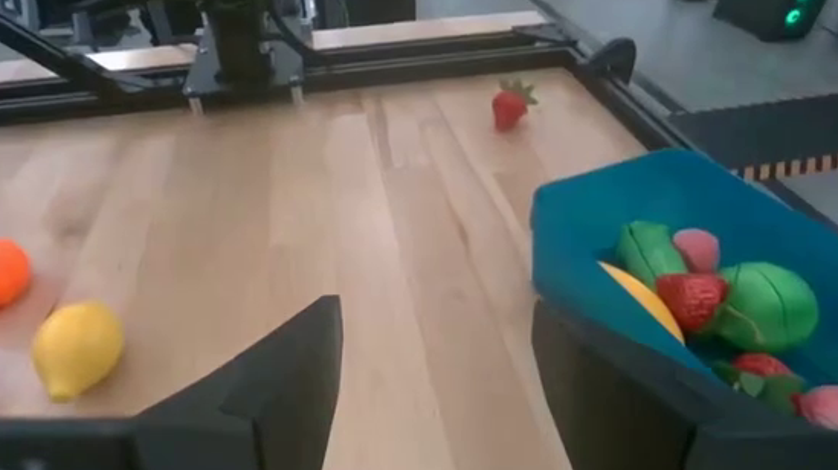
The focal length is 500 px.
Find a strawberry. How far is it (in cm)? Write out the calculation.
Pixel: (690, 290)
Endpoints: (692, 273), (692, 331)
Size in pixels = 331 - 273 = 58 px
Real size ≈ 3.1 cm
Distance from the camera = focal length · real size / size in pixels = 500 · 3.1 / 58 = 26.7 cm
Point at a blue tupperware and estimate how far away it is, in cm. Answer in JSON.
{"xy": [670, 188], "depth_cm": 33.5}
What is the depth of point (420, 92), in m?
0.545
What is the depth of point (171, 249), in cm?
37.2
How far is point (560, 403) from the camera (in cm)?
9.5
